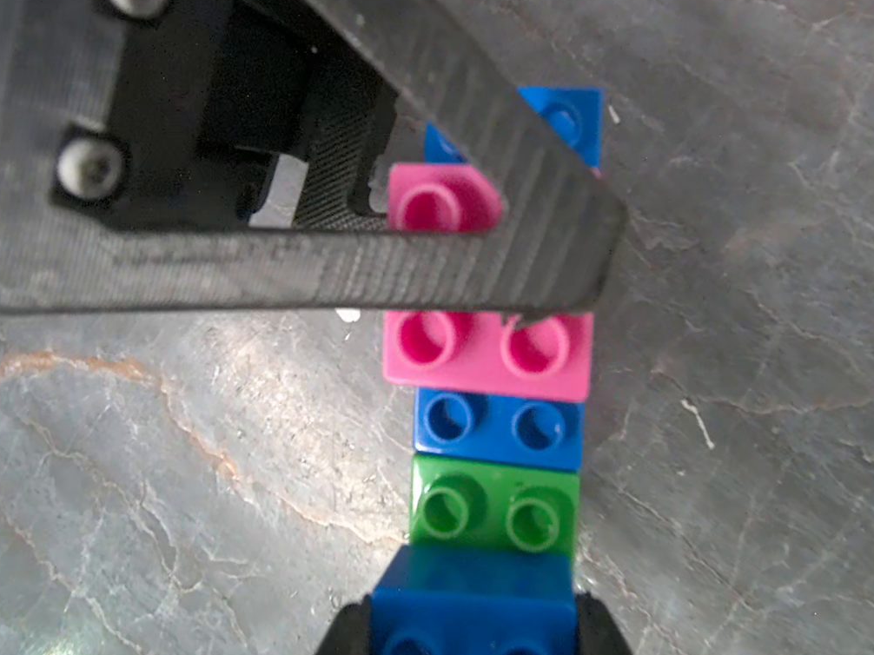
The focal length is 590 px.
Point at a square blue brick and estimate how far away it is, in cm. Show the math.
Pixel: (490, 427)
Opposite edges: (414, 420), (582, 438)
Span in pixels = sqrt((582 - 414)^2 + (438 - 420)^2) = 169 px
Physical span: about 2.8 cm
Distance = focal length * physical span / span in pixels = 590 * 2.8 / 169 = 9.8 cm
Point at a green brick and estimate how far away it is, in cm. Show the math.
Pixel: (479, 504)
Opposite edges: (411, 498), (576, 512)
Span in pixels = sqrt((576 - 411)^2 + (512 - 498)^2) = 166 px
Physical span: about 2.8 cm
Distance = focal length * physical span / span in pixels = 590 * 2.8 / 166 = 10.0 cm
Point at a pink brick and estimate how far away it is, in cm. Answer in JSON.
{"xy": [449, 352], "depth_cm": 8.4}
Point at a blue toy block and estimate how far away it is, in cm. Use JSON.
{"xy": [473, 616], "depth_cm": 8.3}
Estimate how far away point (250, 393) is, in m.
0.202
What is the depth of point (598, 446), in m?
0.180
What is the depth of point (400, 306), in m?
0.077
